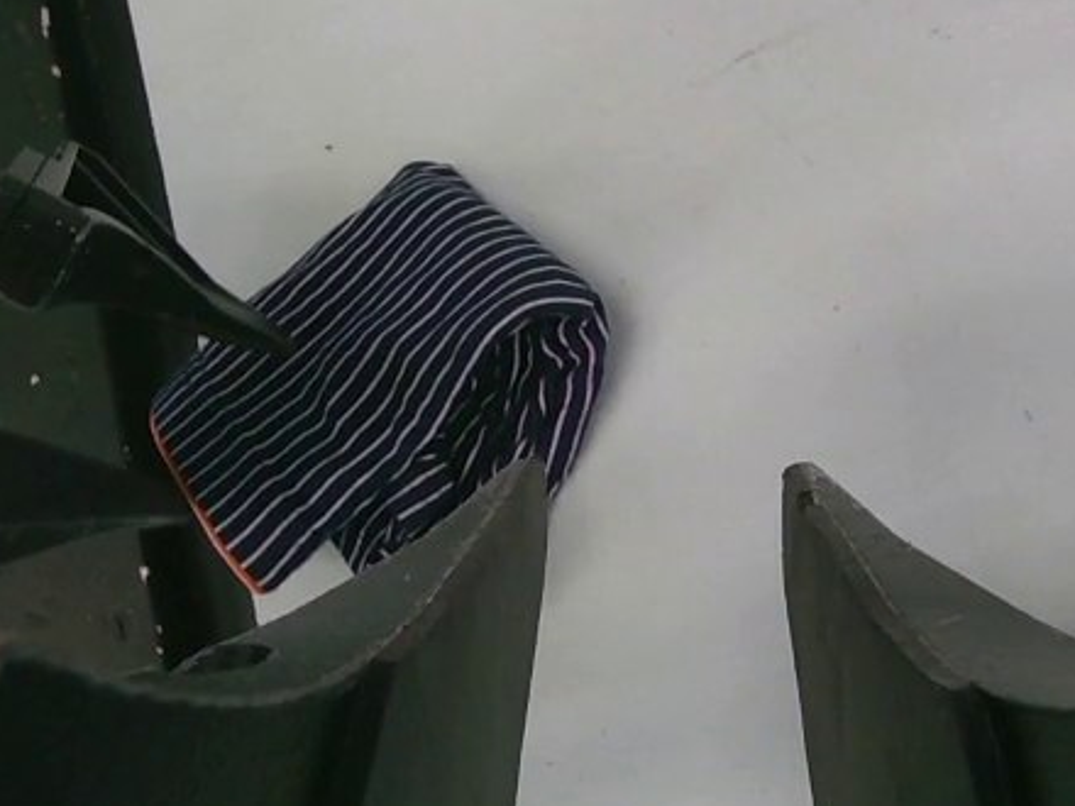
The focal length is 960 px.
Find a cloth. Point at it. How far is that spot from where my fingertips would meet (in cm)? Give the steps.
Where the fingertips would meet: at (660, 486), depth: about 14.9 cm
Cloth: at (453, 345), depth: about 28.5 cm
Ahead = object depth - fingertip depth = 28.5 - 14.9 = 13.6 cm
Right of the fingertips: about -6.3 cm
Down from the fingertips: about -2.7 cm
Total distance = sqrt(ahead^2 + right^2 + down^2) = sqrt(13.6^2 + (-6.3)^2 + (-2.7)^2) = 15.2 cm
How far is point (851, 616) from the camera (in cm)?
9.4
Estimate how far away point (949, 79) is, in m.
0.316
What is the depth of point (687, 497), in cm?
30.3
